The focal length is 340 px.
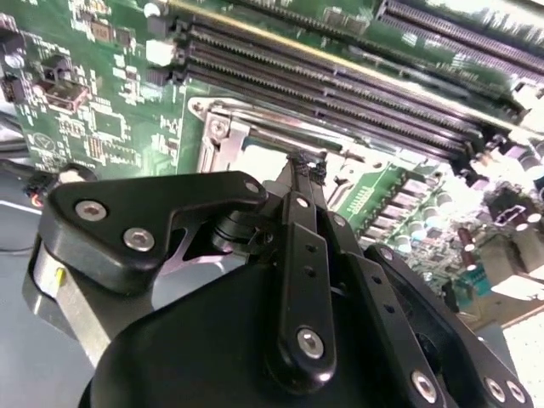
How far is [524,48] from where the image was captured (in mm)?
120

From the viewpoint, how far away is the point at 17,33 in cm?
14.7

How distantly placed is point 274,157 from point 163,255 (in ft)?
0.345

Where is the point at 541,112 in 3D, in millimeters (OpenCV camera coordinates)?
(115, -38, 141)

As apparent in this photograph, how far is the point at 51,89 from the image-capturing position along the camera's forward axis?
0.508 ft

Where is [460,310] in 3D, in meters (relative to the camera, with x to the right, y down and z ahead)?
(0.126, 0.072, 0.221)

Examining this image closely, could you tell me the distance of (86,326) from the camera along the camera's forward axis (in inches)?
2.65

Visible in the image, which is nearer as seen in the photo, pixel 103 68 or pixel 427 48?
pixel 427 48

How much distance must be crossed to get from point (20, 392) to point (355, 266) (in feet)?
0.613

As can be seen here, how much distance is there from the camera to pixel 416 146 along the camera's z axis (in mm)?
157

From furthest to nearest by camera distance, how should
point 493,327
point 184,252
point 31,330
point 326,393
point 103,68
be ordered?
point 493,327 → point 31,330 → point 103,68 → point 184,252 → point 326,393

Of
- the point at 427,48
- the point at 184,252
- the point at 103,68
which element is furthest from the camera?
the point at 103,68

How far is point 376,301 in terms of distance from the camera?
0.082 m

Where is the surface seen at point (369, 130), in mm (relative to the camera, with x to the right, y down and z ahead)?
(46, -33, 156)

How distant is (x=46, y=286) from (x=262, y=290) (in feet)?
0.160

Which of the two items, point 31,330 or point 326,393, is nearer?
point 326,393

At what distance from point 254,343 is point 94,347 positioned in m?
0.031

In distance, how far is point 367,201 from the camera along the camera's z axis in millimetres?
193

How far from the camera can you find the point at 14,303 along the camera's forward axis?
0.194 m

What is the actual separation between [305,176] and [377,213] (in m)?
0.069

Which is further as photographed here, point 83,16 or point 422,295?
point 83,16

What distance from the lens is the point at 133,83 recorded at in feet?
0.519

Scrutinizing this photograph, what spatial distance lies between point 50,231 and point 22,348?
0.162 meters
